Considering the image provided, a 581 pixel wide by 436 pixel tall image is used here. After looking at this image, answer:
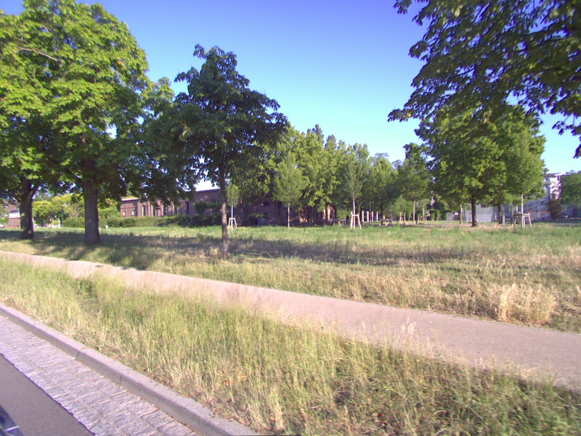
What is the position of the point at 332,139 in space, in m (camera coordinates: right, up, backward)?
(4.29, 7.93, -37.89)

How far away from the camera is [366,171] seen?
42610mm

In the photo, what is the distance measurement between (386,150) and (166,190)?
58049 millimetres

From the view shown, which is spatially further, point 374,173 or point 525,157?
point 374,173

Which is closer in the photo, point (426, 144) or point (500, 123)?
point (500, 123)

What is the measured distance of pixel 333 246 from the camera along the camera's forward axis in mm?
12258

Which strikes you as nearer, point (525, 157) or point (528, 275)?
point (528, 275)

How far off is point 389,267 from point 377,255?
2958mm

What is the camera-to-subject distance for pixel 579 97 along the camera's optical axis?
751cm

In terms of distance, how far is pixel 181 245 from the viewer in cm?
1459

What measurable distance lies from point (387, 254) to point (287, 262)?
117 inches

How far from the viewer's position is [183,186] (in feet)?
60.0

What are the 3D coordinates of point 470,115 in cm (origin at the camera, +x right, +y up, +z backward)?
(401, 222, -836)

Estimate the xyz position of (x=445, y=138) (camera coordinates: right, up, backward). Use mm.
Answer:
(12120, 6039, -29145)

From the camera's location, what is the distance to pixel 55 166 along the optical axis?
16137mm

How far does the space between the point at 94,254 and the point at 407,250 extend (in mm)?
10358

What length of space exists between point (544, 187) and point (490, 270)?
120 ft

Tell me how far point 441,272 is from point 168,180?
45.0 feet

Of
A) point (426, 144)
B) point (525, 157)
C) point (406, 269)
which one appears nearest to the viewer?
point (406, 269)

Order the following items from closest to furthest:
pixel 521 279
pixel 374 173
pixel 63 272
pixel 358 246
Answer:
pixel 521 279, pixel 63 272, pixel 358 246, pixel 374 173

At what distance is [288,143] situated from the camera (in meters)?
40.3

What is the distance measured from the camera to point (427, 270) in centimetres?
677

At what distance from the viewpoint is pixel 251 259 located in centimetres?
818
